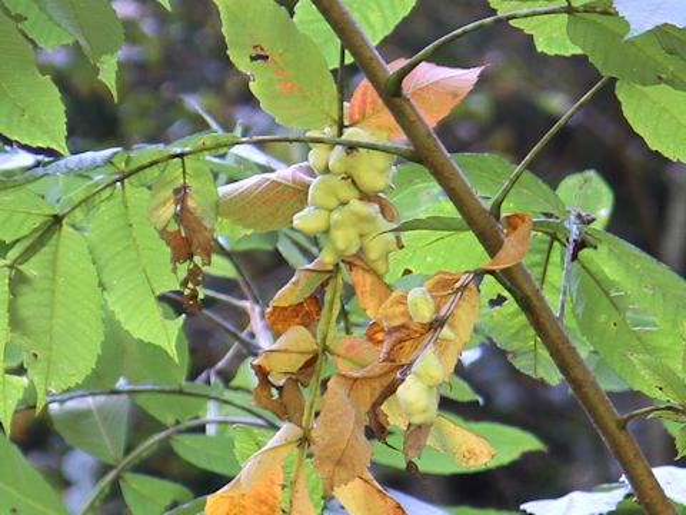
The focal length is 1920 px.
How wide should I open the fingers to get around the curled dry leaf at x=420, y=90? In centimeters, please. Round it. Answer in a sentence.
A gripper closing on the curled dry leaf at x=420, y=90 needs an opening of about 4 centimeters.
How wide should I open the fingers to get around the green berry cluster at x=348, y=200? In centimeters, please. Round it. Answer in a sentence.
A gripper closing on the green berry cluster at x=348, y=200 needs an opening of about 5 centimeters.
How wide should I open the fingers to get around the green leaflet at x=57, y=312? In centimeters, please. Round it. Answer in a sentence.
A gripper closing on the green leaflet at x=57, y=312 needs an opening of about 5 centimeters.
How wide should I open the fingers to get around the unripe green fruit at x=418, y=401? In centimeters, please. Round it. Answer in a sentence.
A gripper closing on the unripe green fruit at x=418, y=401 needs an opening of about 2 centimeters.
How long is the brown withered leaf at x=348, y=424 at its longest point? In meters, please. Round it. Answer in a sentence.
The overall length of the brown withered leaf at x=348, y=424 works out to 0.06 meters.
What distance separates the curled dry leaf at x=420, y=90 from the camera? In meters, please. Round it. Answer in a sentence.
The distance from the camera to the curled dry leaf at x=420, y=90 is 0.97 meters.
